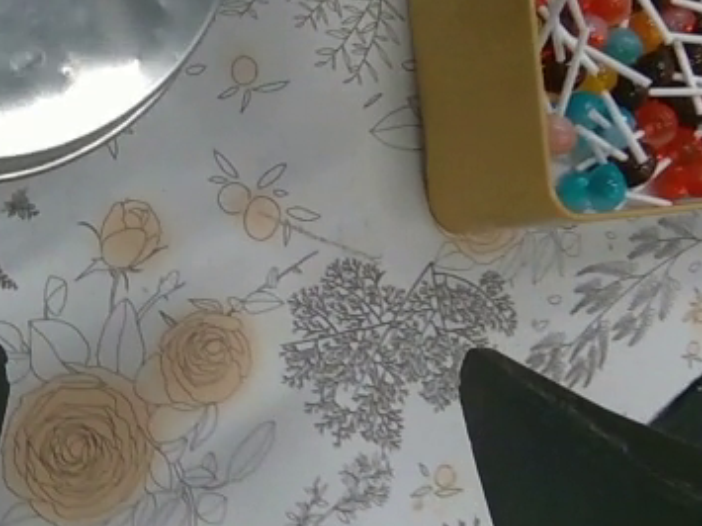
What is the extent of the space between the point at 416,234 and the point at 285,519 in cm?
9.5

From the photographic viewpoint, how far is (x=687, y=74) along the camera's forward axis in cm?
28.5

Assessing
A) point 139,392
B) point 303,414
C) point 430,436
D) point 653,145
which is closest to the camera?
point 139,392

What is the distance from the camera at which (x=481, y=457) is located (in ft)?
0.468

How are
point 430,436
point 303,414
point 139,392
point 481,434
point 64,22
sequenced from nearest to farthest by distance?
point 64,22, point 481,434, point 139,392, point 303,414, point 430,436

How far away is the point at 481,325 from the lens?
0.260m

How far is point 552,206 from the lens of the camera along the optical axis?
8.25 inches

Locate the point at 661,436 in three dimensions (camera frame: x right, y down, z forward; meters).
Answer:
(0.040, 0.022, 0.106)

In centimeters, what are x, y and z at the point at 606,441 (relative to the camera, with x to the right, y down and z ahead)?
(3.1, 2.2, 10.1)

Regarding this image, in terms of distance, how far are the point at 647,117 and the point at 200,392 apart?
0.181 m

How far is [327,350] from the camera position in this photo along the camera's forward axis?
230mm

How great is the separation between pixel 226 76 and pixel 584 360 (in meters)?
0.158

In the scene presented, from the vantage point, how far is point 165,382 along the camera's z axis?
20.5 cm

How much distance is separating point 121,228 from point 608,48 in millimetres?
173

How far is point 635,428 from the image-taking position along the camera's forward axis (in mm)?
108

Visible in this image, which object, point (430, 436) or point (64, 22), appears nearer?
point (64, 22)

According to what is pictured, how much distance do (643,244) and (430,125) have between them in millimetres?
104

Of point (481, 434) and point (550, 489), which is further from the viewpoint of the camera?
point (481, 434)

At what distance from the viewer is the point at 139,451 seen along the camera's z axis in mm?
201

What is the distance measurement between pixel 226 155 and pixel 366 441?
0.095 meters

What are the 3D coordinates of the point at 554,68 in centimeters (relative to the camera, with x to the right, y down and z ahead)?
(6.4, -6.2, 26.0)

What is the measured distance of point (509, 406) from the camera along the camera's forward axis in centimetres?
12.9
